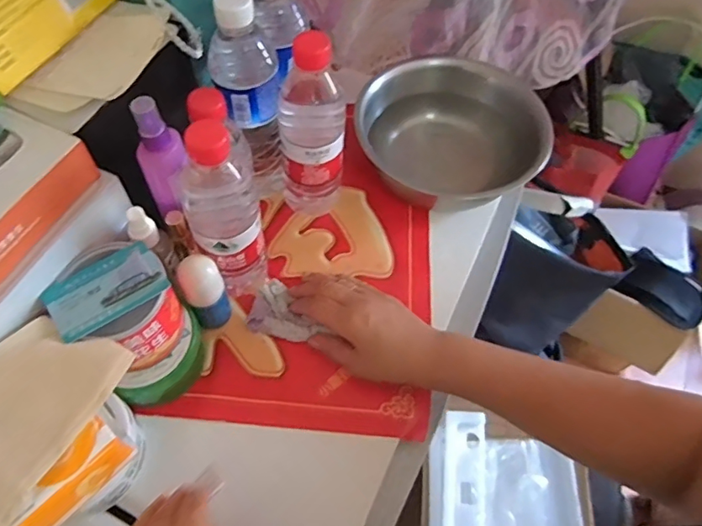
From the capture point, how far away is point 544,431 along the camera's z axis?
44.1 cm

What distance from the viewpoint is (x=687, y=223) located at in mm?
1300

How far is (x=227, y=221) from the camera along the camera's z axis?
0.486 meters

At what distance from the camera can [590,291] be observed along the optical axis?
1030mm

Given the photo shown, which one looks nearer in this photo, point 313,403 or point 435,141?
point 313,403

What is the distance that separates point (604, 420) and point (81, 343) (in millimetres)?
399

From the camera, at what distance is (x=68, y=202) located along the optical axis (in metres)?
0.387

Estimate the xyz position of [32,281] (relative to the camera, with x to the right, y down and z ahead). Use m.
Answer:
(-0.240, 0.014, 0.377)

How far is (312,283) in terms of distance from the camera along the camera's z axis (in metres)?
0.515

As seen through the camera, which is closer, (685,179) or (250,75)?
(250,75)

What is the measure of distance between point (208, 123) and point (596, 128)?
1.146 meters

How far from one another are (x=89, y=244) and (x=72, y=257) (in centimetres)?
1.8

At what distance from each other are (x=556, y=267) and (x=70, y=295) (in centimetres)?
85.9

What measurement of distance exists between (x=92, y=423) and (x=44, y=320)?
0.290 ft

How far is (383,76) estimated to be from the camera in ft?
1.883

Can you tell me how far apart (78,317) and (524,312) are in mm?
877

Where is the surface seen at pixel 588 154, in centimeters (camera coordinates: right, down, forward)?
(53.7, -24.8, 122.4)

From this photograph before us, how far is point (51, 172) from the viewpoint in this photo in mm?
366

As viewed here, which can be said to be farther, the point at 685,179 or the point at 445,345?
the point at 685,179

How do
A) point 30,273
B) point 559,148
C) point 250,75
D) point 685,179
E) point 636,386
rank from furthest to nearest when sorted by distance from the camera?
point 685,179, point 559,148, point 250,75, point 636,386, point 30,273

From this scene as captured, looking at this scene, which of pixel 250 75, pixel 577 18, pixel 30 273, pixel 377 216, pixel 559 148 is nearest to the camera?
pixel 30 273

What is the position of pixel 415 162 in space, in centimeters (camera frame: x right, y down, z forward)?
(8.0, -12.6, 66.0)

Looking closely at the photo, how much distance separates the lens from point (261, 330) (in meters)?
0.506
